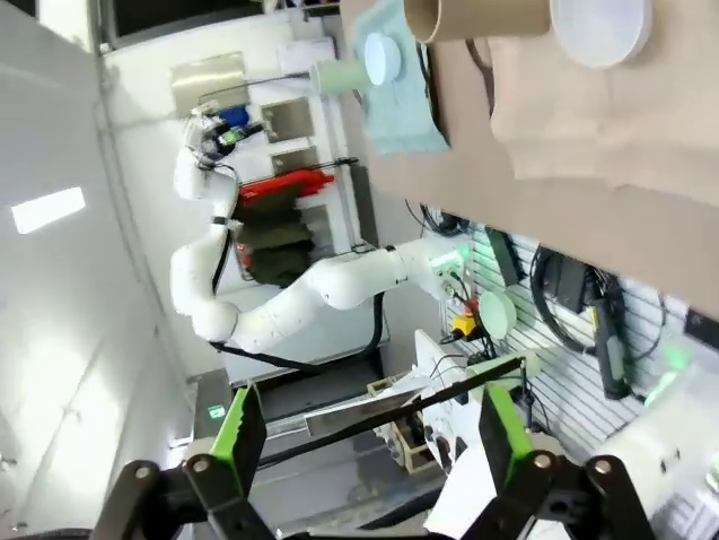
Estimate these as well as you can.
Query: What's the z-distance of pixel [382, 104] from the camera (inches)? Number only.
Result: 37.3
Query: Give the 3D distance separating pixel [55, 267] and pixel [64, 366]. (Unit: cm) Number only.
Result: 71.2
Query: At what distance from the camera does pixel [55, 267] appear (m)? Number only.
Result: 2.384
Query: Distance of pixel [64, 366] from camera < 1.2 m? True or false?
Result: False
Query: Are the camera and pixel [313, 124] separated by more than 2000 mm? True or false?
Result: True
